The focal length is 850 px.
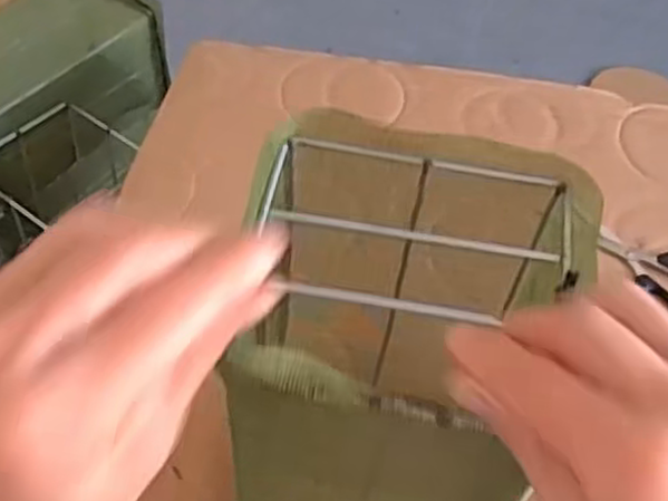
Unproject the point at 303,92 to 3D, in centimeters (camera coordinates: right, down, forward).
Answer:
(-2.9, -15.0, 81.9)

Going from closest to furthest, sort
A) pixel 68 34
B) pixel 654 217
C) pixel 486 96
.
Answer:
pixel 654 217, pixel 486 96, pixel 68 34

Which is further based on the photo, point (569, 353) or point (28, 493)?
point (569, 353)

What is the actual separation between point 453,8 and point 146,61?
73.5 cm

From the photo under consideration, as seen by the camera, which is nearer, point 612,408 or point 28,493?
point 28,493

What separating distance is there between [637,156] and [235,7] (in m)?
0.890

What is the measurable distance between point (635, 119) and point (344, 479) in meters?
0.553

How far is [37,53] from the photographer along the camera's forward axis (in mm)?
1018

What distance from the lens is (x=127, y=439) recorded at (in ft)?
0.720

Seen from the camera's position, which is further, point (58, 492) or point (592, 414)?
point (592, 414)

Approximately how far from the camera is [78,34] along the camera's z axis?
1.074m

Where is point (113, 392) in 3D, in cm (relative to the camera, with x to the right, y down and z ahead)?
(-5.4, 3.4, 20.4)

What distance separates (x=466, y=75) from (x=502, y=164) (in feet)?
1.528

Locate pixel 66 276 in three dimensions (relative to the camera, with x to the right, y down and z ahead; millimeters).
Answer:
(-67, 7, 213)

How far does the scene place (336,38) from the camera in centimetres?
147.8

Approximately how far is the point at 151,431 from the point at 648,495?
0.435 ft

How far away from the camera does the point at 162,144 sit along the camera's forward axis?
760mm

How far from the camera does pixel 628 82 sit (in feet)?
4.420

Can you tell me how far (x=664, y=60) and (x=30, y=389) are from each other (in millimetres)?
1458

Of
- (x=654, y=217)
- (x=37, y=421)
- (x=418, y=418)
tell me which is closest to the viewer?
(x=37, y=421)

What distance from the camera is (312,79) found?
0.836 metres

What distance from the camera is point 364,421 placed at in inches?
13.09

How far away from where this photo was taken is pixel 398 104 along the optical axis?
0.819 m
